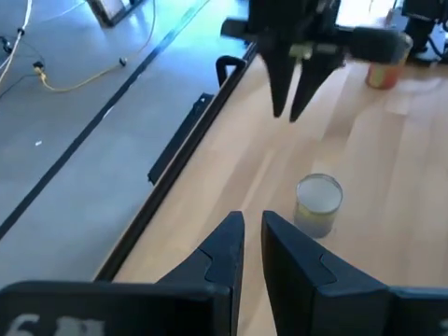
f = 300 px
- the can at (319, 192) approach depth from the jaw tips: 30cm
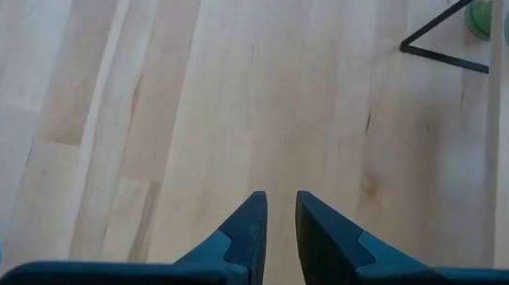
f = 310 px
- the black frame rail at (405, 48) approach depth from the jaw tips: 35cm
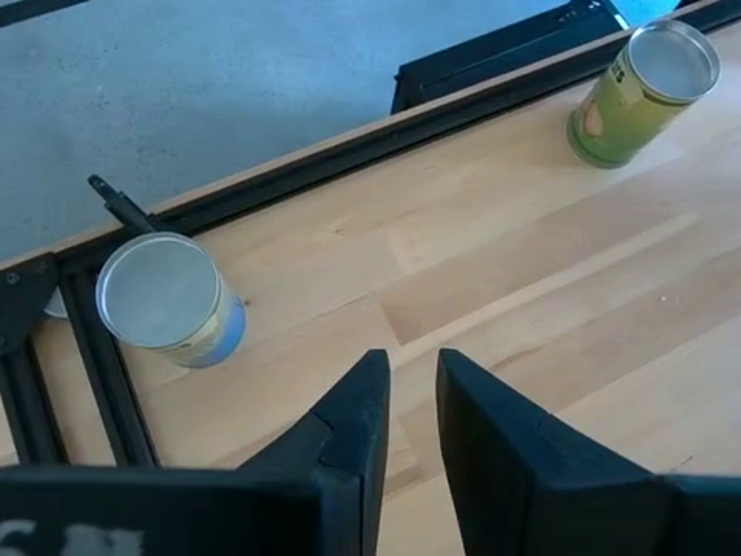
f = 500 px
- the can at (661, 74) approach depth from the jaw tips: 29cm
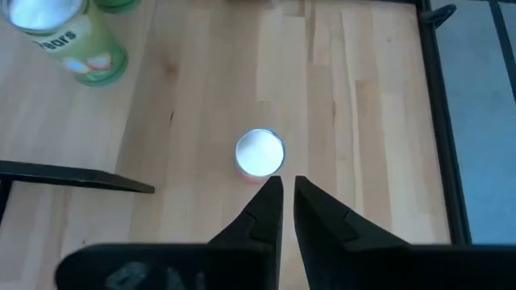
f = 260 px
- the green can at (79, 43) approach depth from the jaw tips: 16cm
